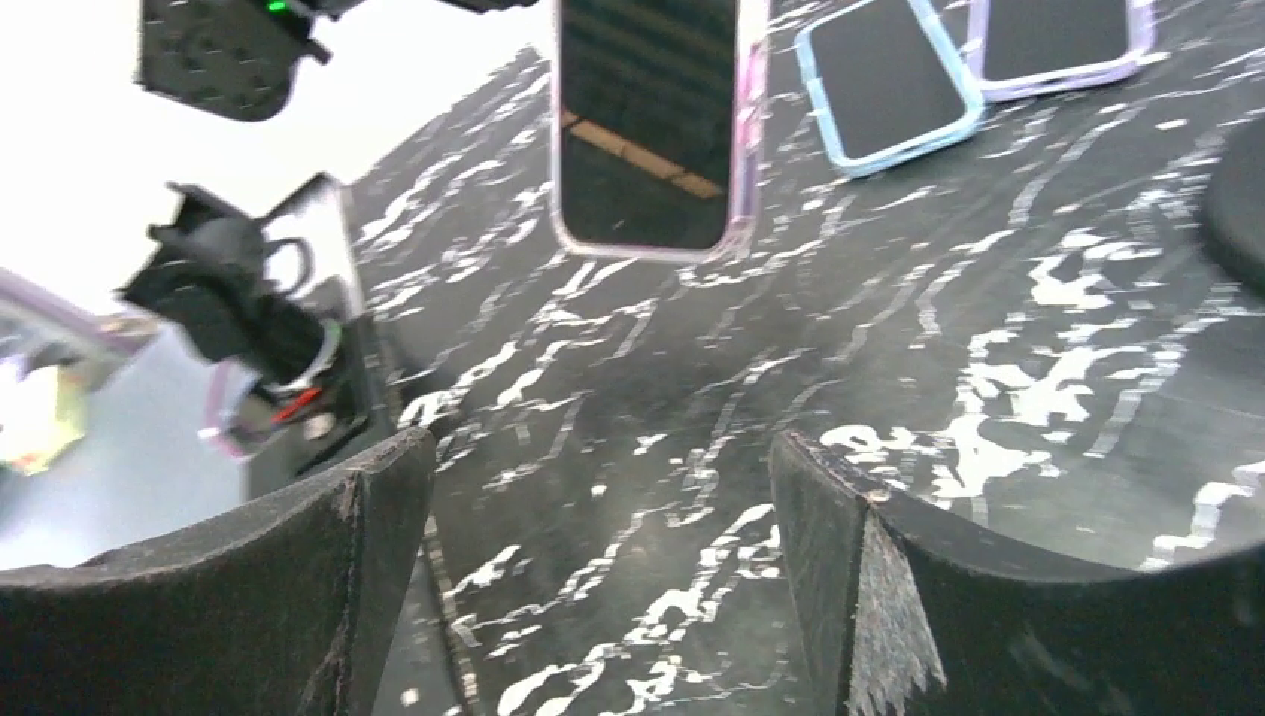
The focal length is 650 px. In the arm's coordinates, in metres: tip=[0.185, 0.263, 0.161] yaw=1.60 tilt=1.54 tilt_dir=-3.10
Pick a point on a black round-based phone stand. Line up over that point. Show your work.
Black round-based phone stand: pixel (1231, 220)
Where the gripper would land: (778, 617)
Error right in the image ≈ 0.201 m
Error up in the image ≈ 0.115 m
Image right, in the arm's axes = (cos(yaw), sin(yaw)) = (cos(1.60), sin(1.60)) = (-0.029, 1.000)
Image up, in the arm's axes = (-sin(yaw), cos(yaw)) = (-1.000, -0.029)
Move = error right * image right + error up * image up = 0.201 * (-0.029, 1.000) + 0.115 * (-1.000, -0.029) = (-0.121, 0.198) m
New position = tip + move = (0.185, 0.263) + (-0.121, 0.198) = (0.064, 0.461) m
Distance to move = sqrt((-0.121)^2 + 0.198^2) = 0.232 m
Lined up before the move (within 0.02 m)? 0.232 >= 0.02, so no
